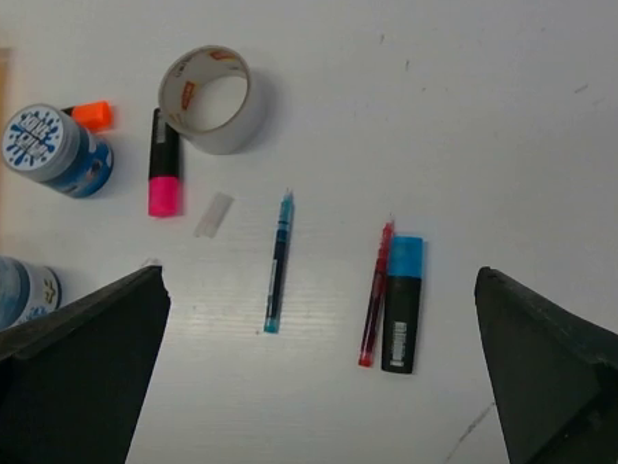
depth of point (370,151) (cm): 46.1
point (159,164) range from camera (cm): 48.7
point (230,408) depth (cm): 43.8
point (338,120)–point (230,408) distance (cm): 25.8
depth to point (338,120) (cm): 47.4
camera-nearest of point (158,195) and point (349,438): point (349,438)
